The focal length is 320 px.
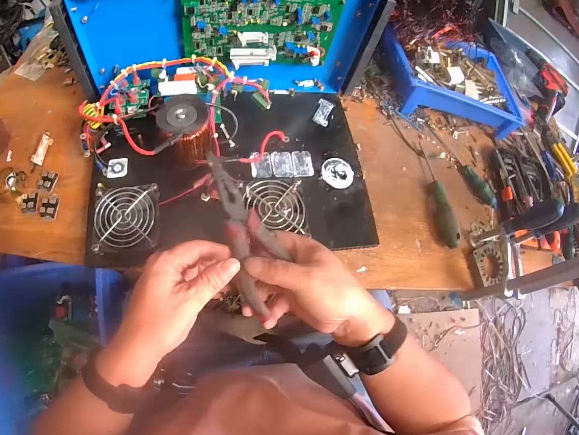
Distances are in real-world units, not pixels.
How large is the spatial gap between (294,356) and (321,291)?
0.319 meters

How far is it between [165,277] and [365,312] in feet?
0.564

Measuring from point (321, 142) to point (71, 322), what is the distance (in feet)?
2.929

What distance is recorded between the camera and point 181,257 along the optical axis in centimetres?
24.9

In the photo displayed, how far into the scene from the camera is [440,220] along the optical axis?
481 millimetres

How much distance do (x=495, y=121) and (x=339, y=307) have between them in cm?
58.5

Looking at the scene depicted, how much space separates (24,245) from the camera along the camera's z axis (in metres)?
0.307

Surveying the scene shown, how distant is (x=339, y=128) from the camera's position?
0.475 metres

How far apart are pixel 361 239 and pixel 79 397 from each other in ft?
1.260

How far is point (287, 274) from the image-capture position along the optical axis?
25.4 centimetres

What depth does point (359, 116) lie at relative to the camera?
53.0 centimetres

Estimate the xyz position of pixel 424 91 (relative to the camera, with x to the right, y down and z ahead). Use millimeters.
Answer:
(256, -232, 513)

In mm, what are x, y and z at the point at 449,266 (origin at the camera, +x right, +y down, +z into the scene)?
(263, 74, 461)

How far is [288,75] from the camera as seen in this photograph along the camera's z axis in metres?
0.461

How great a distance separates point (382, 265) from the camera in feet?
1.441

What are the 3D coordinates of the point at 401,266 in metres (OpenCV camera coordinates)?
(0.168, 0.071, 0.445)

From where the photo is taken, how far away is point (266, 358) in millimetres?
498
